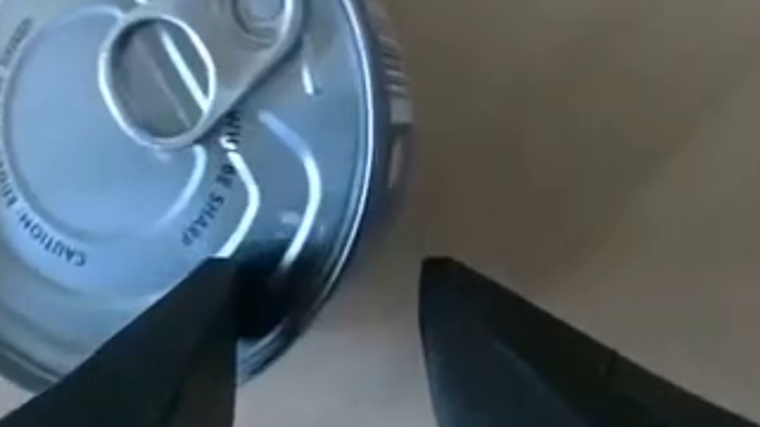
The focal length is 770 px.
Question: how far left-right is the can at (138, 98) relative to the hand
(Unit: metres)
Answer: 0.027 to the left

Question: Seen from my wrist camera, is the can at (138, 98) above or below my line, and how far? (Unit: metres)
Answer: 0.028 up

